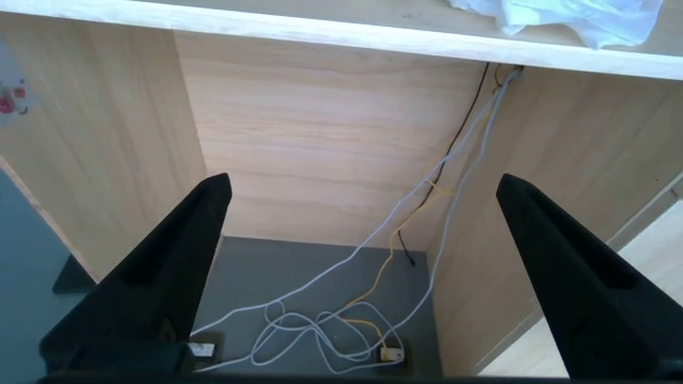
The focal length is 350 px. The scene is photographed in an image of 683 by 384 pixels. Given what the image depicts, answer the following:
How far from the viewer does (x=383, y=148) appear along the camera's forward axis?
40.21 inches

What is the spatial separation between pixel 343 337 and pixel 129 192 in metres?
0.759

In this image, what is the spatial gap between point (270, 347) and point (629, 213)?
3.198 feet

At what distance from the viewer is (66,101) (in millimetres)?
528

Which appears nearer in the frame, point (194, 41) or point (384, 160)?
point (194, 41)

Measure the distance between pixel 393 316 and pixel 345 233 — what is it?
0.331 meters

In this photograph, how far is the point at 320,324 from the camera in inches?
45.39

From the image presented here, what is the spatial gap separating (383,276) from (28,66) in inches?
42.59

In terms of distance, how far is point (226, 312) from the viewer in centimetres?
115.6

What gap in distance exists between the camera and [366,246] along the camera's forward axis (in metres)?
1.342

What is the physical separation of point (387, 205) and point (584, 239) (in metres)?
1.094

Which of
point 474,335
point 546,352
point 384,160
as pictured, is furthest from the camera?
point 384,160

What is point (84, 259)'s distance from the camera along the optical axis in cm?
61.4

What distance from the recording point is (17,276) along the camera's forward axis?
118.2 cm

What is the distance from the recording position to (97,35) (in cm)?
57.6

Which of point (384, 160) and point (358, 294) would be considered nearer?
point (384, 160)

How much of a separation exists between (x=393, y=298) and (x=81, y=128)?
0.998 metres

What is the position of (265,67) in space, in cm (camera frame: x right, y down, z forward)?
(-18.6, -32.3, 85.9)

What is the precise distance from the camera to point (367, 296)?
1.223m

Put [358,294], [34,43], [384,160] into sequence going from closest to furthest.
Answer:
[34,43] → [384,160] → [358,294]

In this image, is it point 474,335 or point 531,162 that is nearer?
point 531,162

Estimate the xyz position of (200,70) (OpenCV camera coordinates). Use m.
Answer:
(-0.350, -0.320, 0.870)

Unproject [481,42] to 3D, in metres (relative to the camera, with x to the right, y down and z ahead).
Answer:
(0.093, -0.105, 0.234)
